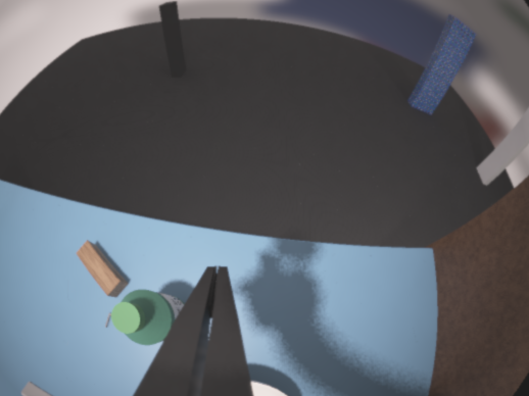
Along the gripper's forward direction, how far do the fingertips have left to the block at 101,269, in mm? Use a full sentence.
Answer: Projected onto the approach axis, the distance from the fingertips to the block at 101,269 comes to 148 millimeters.
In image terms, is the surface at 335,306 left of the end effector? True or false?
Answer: False.
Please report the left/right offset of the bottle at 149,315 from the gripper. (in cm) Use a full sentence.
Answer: To line the gripper up with the bottle at 149,315, it needs to move 7.3 centimeters left.
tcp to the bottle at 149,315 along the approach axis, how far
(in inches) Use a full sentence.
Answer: The forward offset of the bottle at 149,315 from the gripper's fingertips along the tool axis is 1.8 inches.
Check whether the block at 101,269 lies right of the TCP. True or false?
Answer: False.
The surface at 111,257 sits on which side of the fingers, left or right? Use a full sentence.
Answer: Relative to the end effector, the surface at 111,257 falls on the left.
